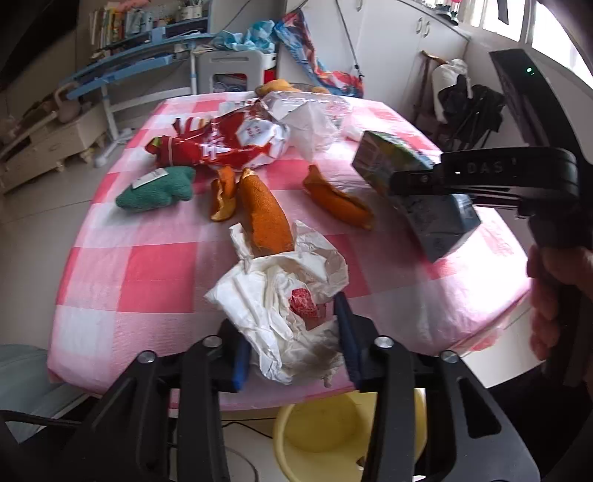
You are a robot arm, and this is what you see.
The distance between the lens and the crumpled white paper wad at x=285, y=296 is 105 millimeters.
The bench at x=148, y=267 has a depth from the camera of 130 millimeters.
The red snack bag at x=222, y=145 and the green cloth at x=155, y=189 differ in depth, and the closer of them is the green cloth.
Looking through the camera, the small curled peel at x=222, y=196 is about 166 millimeters away.
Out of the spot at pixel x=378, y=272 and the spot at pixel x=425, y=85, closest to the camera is the spot at pixel x=378, y=272.
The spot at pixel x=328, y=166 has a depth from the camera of 229 millimeters.
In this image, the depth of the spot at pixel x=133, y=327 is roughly 103 millimeters.
